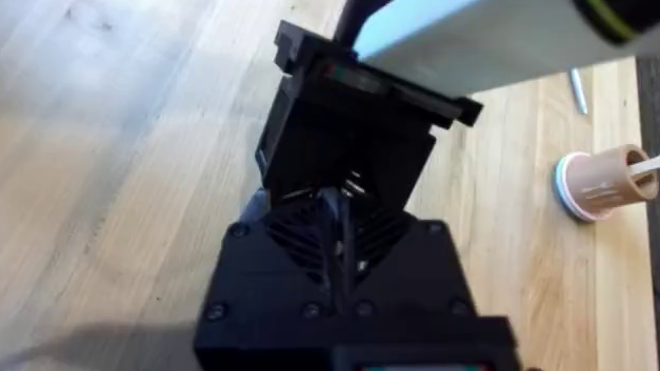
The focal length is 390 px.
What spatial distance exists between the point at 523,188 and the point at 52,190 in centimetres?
42.1

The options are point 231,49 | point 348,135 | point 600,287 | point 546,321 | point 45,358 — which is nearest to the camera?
point 348,135

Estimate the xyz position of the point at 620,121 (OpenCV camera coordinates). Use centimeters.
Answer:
(38.7, -8.6, 50.6)

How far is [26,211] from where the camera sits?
0.825ft

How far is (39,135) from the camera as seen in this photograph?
0.267 m

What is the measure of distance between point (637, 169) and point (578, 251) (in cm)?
10.1

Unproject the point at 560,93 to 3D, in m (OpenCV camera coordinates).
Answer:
(0.291, -0.117, 0.481)

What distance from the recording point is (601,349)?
0.382 metres

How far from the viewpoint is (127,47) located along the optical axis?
1.002 ft

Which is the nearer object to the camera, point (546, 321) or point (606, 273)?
point (546, 321)

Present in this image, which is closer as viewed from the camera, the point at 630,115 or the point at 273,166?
the point at 273,166

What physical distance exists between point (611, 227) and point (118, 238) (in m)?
0.500

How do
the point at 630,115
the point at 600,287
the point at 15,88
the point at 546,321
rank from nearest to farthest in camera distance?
the point at 15,88 → the point at 546,321 → the point at 600,287 → the point at 630,115

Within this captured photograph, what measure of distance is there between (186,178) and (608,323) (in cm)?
43.6

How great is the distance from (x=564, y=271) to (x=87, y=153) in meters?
0.445

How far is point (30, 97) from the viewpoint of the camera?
0.889ft

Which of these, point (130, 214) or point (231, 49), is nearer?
point (130, 214)

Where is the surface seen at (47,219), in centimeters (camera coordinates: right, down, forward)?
(-18.5, 2.2, 25.4)

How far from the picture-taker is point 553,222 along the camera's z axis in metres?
0.410

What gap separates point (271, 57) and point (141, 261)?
203 millimetres

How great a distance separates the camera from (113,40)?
30.3 centimetres

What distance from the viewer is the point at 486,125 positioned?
16.49 inches

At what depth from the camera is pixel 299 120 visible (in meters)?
0.186
